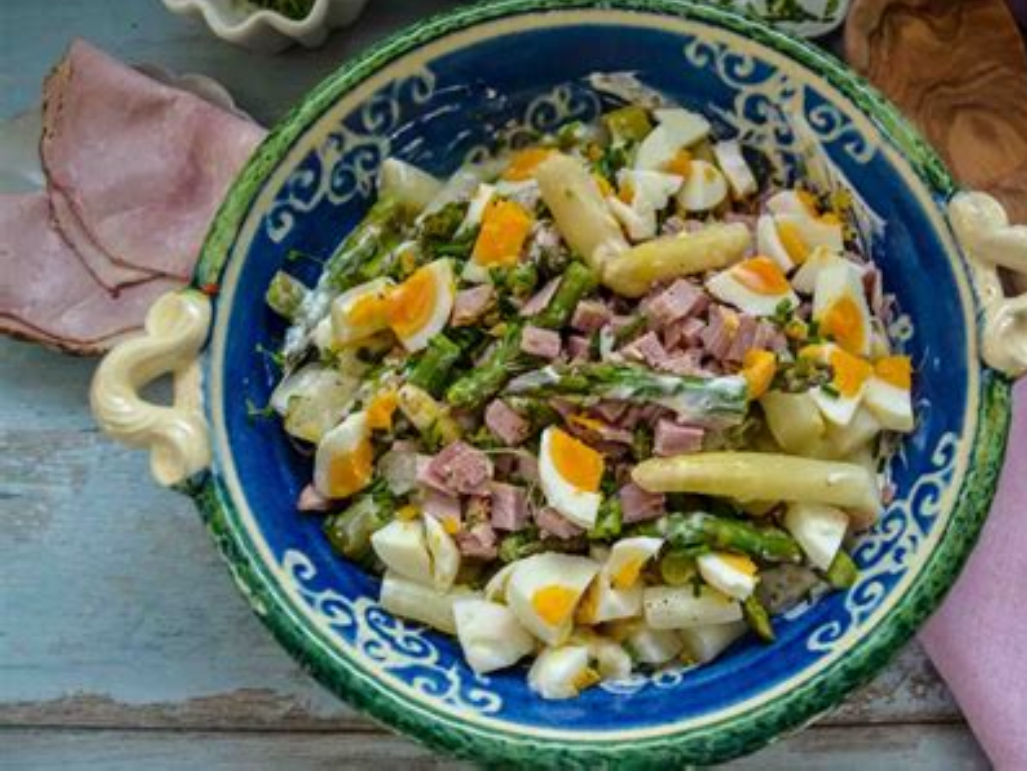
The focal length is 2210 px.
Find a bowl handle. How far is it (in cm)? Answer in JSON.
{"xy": [143, 368], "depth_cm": 78.5}
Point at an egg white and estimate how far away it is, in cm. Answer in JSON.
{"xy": [565, 490], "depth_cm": 80.3}
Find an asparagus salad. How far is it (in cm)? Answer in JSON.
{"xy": [593, 397], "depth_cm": 81.6}
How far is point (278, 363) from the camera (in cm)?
84.8
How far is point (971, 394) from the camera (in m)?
0.809
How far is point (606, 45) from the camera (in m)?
0.864
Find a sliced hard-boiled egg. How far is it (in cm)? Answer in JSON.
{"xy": [842, 304], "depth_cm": 82.9}
